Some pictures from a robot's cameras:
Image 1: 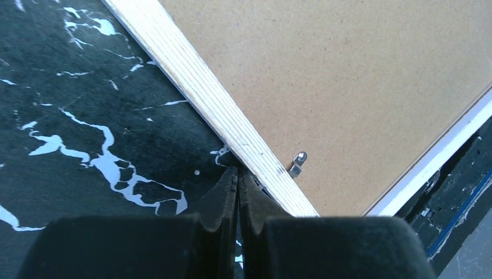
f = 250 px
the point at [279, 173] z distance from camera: 15 cm
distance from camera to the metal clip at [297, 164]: 16 cm
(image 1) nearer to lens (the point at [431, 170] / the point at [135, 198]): The point at [135, 198]
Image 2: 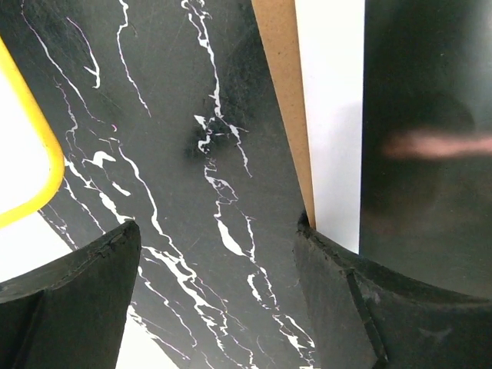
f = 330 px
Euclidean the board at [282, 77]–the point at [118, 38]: 6 cm
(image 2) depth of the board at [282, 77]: 11 cm
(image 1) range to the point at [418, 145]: 19 cm
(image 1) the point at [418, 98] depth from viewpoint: 18 cm
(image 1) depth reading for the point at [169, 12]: 11 cm
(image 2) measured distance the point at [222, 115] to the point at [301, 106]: 3 cm
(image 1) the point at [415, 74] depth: 17 cm
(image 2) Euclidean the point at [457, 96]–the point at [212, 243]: 13 cm
